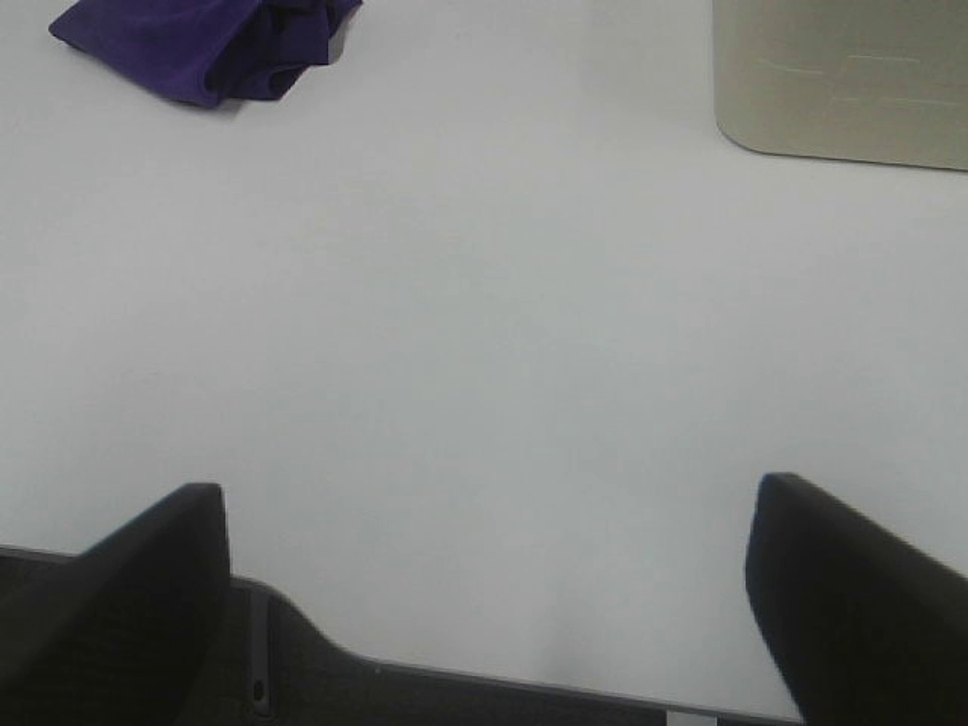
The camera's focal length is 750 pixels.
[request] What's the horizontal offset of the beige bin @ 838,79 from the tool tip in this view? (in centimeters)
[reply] Approximately 20.0cm to the right.
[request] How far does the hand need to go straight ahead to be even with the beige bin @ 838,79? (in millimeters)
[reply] Roughly 334mm.
